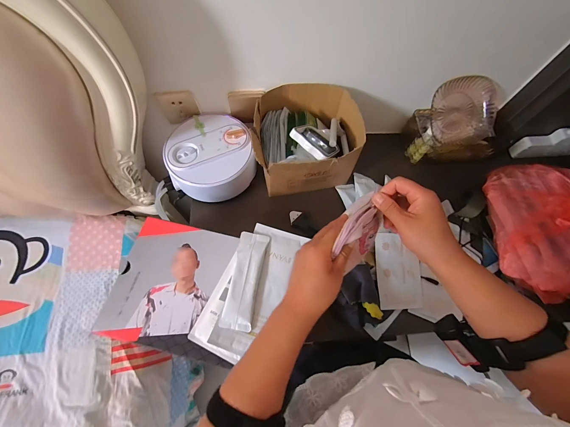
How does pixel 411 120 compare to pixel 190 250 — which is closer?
pixel 190 250

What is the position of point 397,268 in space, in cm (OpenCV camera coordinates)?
(23.6, 11.7, 53.1)

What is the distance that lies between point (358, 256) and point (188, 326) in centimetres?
29.2

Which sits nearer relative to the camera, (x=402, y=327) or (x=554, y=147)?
(x=402, y=327)

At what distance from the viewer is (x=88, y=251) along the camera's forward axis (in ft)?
2.401

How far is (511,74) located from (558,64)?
0.276ft

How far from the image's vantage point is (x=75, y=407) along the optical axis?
61.7 centimetres

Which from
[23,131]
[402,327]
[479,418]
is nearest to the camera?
[479,418]

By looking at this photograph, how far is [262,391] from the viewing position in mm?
258

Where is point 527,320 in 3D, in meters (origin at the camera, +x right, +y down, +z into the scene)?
(0.253, 0.112, 0.264)

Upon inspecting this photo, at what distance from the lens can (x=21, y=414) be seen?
612 millimetres

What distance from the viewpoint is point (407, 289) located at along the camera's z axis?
528 millimetres

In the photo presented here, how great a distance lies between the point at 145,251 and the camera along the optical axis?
17.85 inches

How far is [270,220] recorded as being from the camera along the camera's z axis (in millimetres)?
600

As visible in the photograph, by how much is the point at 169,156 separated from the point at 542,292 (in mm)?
817

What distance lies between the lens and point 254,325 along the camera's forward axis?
1.330 feet

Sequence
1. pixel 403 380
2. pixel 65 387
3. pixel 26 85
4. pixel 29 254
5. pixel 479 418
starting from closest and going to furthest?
pixel 479 418 < pixel 403 380 < pixel 26 85 < pixel 65 387 < pixel 29 254

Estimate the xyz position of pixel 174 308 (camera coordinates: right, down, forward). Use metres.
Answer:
(-0.185, 0.159, 0.422)

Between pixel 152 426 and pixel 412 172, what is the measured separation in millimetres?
1001

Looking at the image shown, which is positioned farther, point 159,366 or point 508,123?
point 159,366

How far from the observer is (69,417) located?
609mm

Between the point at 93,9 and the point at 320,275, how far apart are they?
0.444 m

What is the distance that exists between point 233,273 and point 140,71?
37.9 centimetres
